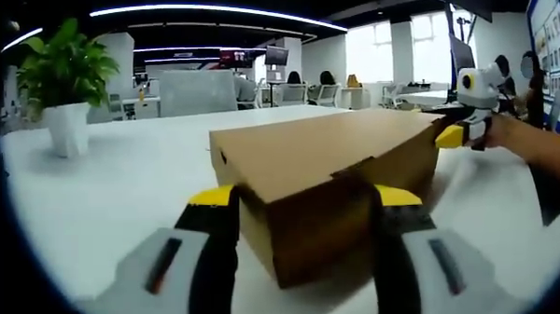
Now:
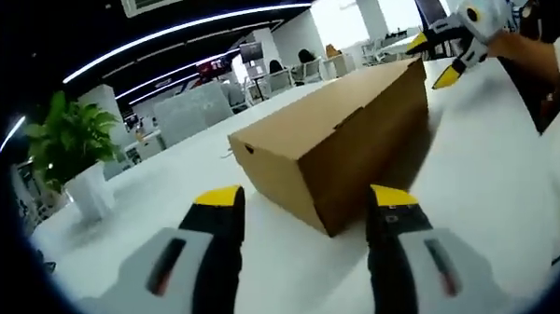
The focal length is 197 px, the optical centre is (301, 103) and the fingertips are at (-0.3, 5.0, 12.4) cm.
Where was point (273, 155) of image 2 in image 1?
[244, 180]
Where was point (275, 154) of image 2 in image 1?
[246, 181]
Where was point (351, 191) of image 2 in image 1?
[330, 251]
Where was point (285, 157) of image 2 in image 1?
[255, 192]
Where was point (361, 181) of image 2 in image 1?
[346, 242]
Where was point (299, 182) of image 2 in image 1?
[266, 224]
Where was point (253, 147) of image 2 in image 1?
[227, 158]
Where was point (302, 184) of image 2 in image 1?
[266, 230]
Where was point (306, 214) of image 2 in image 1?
[263, 253]
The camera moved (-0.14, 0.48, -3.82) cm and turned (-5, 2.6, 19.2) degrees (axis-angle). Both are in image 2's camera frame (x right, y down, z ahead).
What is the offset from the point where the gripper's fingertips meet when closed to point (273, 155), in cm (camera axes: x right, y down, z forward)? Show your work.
Same point in image 1: (244, 180)
Lens distortion: too large to triangulate
Estimated depth ≈ 15.0 cm
Right of the camera ≈ -2.2 cm
Down from the camera ≈ 4.1 cm
From the fingertips = (right, down, depth) - fingertips = (-2.2, 4.1, 15.0) - (-0.3, 5.0, 12.4) = (-1.9, -0.9, 2.6) cm
Would closing now pinch that exact spot? no
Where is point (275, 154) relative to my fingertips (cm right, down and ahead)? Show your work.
Same point in image 1: (246, 181)
Lens distortion: too large to triangulate
Estimated depth ≈ 14.7 cm
Right of the camera = (x - centre x) × depth / focal length = (275 - 301) × 14.7 / 197 = -1.9 cm
Down from the camera = (y - centre y) × depth / focal length = (154 - 103) × 14.7 / 197 = 3.8 cm
From the fingertips = (right, down, depth) - fingertips = (-1.9, 3.8, 14.7) - (-0.3, 5.0, 12.4) = (-1.6, -1.2, 2.3) cm
Would closing now pinch that exact spot? no
